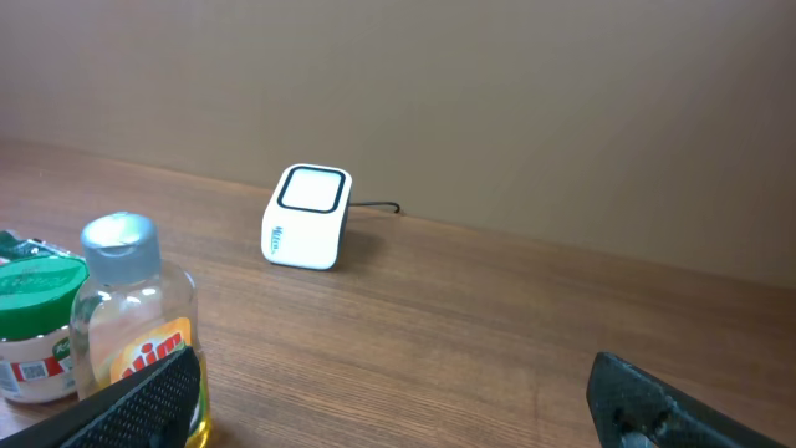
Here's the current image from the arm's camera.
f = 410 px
- To center the gripper on the yellow bottle located at [133, 306], go left or right? Answer in JSON.
- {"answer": "left"}
- would 0.14 m of forward travel leave the gripper short of the yellow bottle located at [133, 306]
Answer in JSON.
- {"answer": false}
